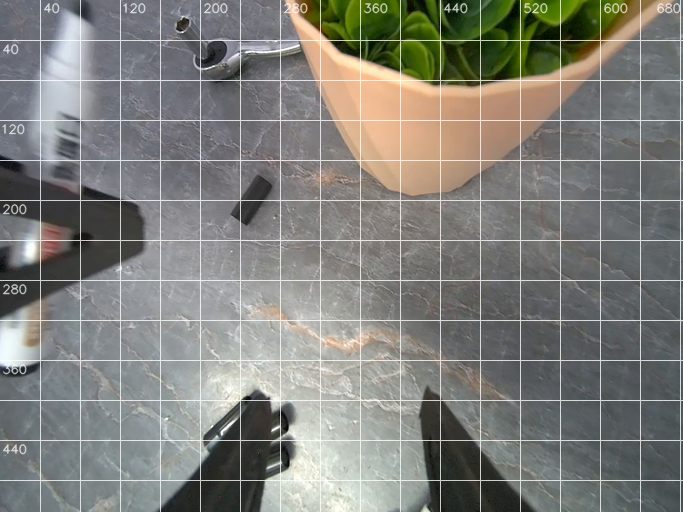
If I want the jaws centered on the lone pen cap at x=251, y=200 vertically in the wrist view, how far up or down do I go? 1.9 cm up
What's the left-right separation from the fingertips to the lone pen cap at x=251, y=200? 6.8 cm left
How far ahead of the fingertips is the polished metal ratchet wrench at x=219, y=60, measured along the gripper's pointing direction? 20.7 cm
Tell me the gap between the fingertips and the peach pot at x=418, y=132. 9.5 cm
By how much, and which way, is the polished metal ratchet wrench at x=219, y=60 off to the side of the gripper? 9.8 cm left
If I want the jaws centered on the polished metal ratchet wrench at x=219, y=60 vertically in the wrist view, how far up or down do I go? 10.9 cm up
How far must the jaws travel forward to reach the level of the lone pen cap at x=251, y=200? 14.9 cm
